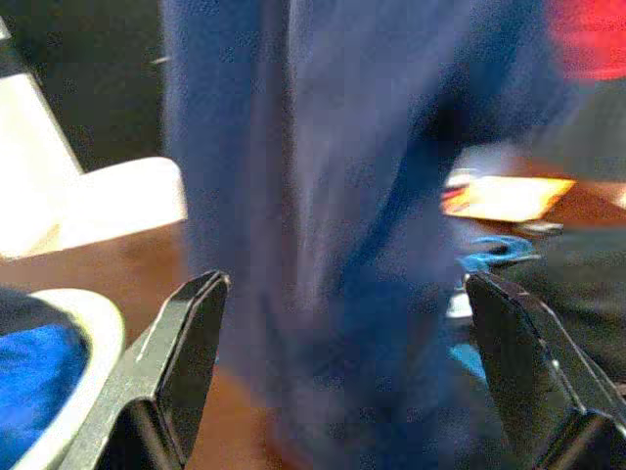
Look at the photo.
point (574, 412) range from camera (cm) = 6.5
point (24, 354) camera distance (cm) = 37.3
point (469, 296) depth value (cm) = 11.0
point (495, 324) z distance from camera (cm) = 9.6
